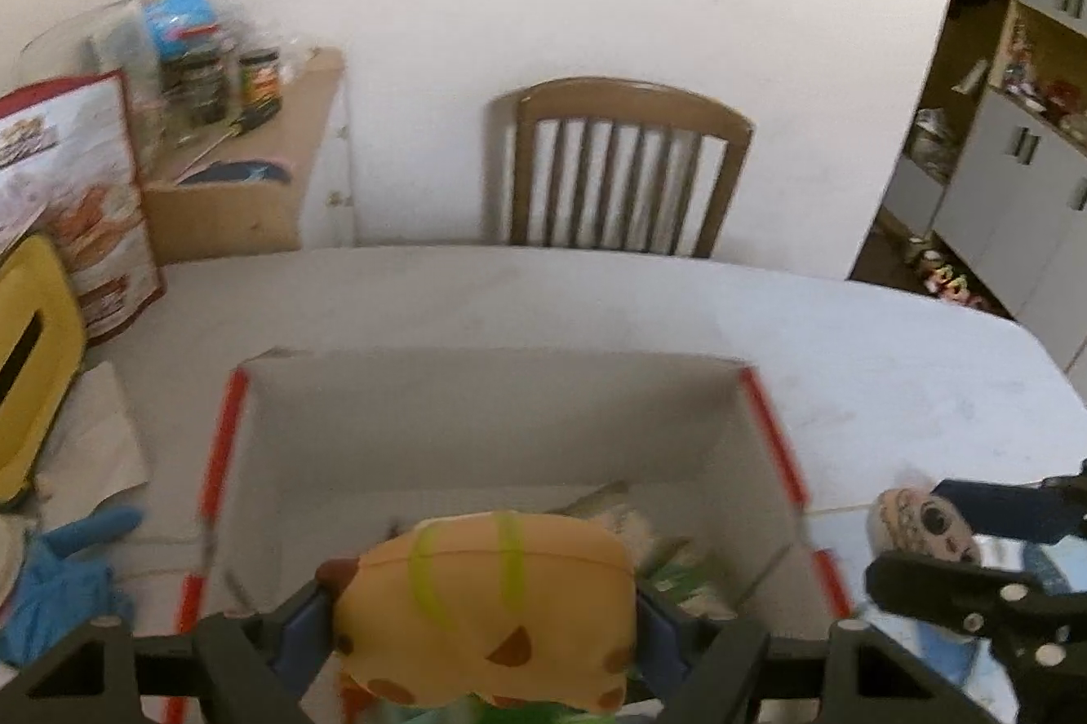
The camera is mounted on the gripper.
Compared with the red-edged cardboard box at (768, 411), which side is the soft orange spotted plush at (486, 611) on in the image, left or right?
Left.
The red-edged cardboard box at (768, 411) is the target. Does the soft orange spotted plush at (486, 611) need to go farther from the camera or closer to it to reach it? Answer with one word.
Farther.
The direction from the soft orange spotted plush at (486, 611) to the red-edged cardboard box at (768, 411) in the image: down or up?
Up.
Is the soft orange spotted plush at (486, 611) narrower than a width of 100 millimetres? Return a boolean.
True
